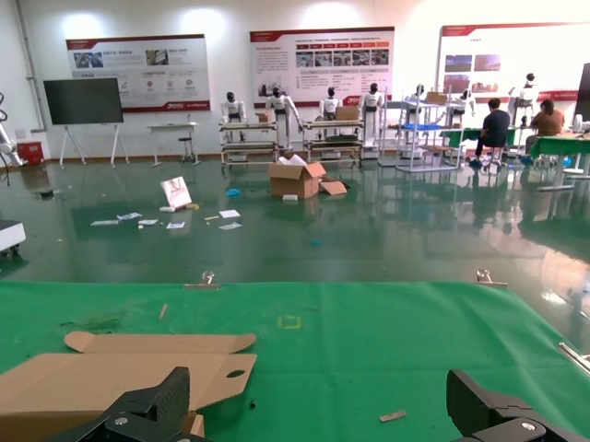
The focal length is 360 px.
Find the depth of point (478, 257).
~309.0 centimeters.
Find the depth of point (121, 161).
~740.0 centimeters.
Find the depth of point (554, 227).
~374.5 centimeters.
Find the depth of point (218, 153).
~732.1 centimeters.
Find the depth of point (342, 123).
~684.0 centimeters.
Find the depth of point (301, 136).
~724.2 centimeters.
